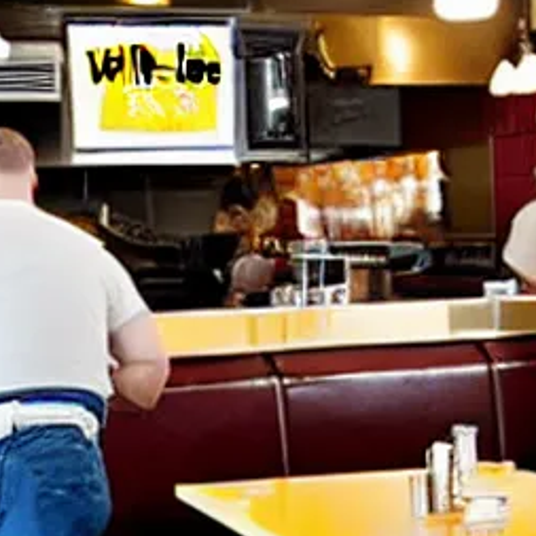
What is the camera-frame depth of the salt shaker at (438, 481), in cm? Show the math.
Edges: (438, 440), (440, 513)
Real span across the line of sight: about 18.5 cm
Apparent span = sqrt((440 - 438)^2 + (513 - 440)^2) = 73 px
Focal length: about 1680 px
Distance = focal length * real span / apparent span = 1680 * 18.5 / 73 = 425.8 cm
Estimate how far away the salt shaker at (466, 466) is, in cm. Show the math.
Edges: (461, 423), (461, 498)
Real span across the line of sight: about 20.2 cm
Apparent span = 498 - 423 = 75 px
Distance = focal length * real span / apparent span = 1680 * 20.2 / 75 = 452.5 cm
